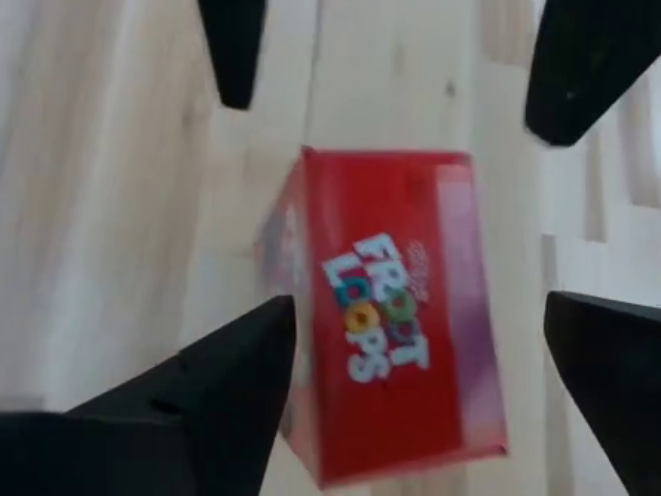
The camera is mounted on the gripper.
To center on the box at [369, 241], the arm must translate left.
